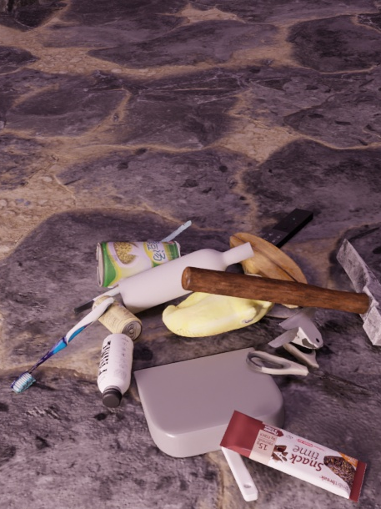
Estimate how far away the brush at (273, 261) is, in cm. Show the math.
Edge pixels: (230, 237), (306, 282)
Physical span across the line of sight ≈ 13.4 cm
Span in pixels = √((306 − 230)² + (282 − 237)²) = 88 px
Focal length ≈ 760 px
Depth = focal length × physical span / span in pixels = 760 × 13.4 / 88 = 115.7 cm
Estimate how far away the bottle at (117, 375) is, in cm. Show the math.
Edge pixels: (119, 333), (110, 408)
Physical span across the line of sight ≈ 9.5 cm
Span in pixels = √((119 − 110)² + (408 − 333)²) = 76 px
Depth = focal length × physical span / span in pixels = 760 × 9.5 / 76 = 95.0 cm
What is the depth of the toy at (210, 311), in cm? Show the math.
Edge pixels: (162, 313), (267, 313)
Physical span across the line of sight ≈ 14.6 cm
Span in pixels = 267 − 162 = 105 px
Depth = focal length × physical span / span in pixels = 760 × 14.6 / 105 = 105.7 cm
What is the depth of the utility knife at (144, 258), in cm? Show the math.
Edge pixels: (97, 248), (191, 225)
Physical span across the line of sight ≈ 15.2 cm
Span in pixels = √((191 − 97)² + (248 − 225)²) = 97 px
Depth = focal length × physical span / span in pixels = 760 × 15.2 / 97 = 119.1 cm
